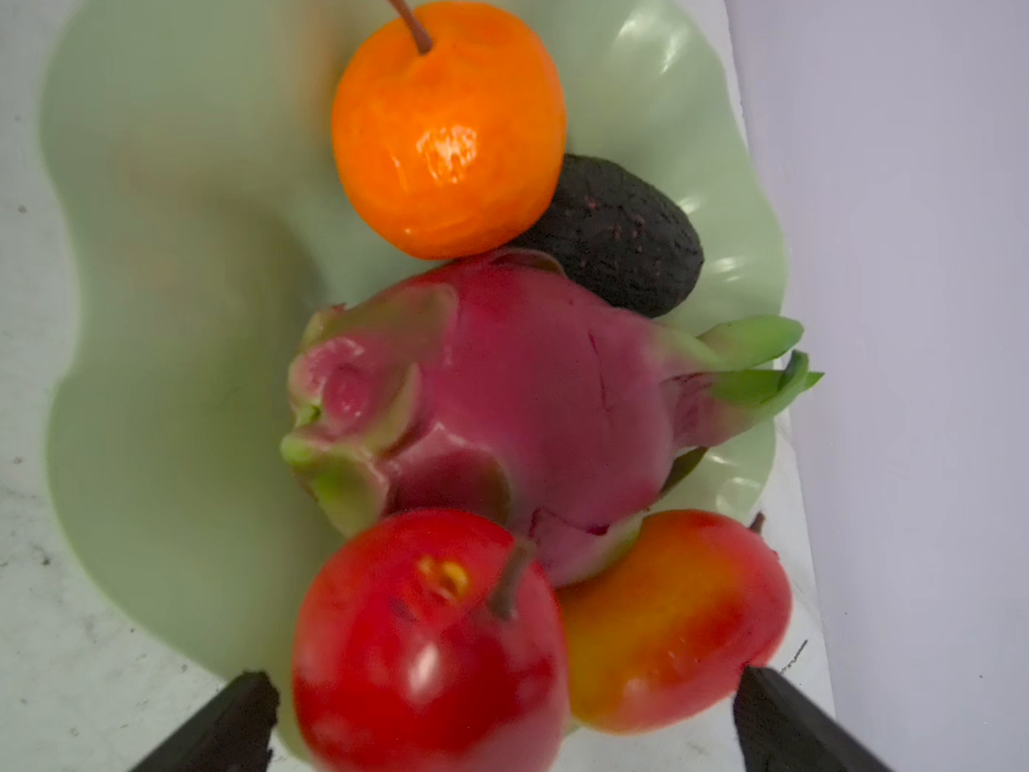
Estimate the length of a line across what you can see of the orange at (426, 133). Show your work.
Actual size ≈ 5.6 cm
Edges: (333, 152), (565, 106)
Size in the image = sqrt((565 - 333)^2 + (152 - 106)^2) = 237 px
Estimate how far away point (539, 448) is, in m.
0.109
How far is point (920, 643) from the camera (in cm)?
35.3
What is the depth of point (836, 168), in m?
0.285
